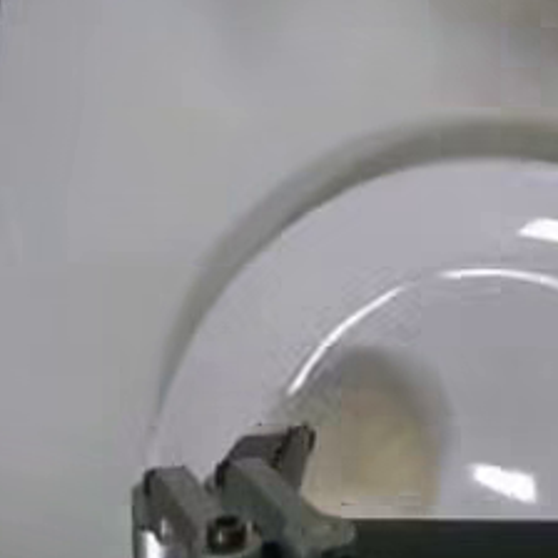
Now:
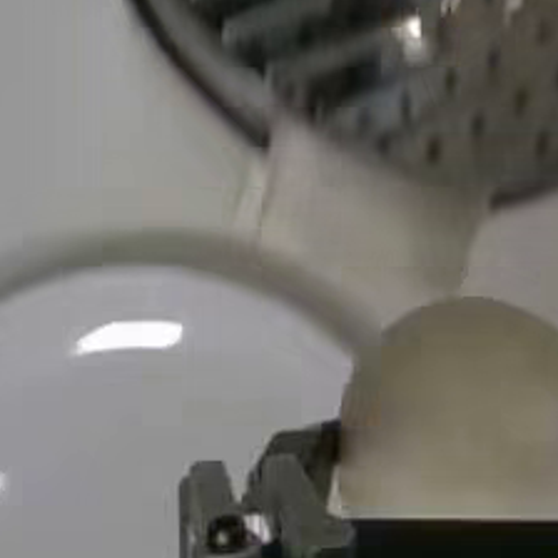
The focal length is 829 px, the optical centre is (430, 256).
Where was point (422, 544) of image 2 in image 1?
on the gripper
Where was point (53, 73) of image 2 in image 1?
out of view
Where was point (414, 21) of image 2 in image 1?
out of view
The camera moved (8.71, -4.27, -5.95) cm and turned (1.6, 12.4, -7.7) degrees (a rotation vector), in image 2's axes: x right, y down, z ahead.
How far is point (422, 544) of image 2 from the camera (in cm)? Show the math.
Match in image 1: it moves with the camera, so can't triangulate
Depth: about 15.8 cm
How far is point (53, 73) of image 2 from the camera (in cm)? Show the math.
Match in image 1: out of view, so can't triangulate
Depth: about 45.6 cm
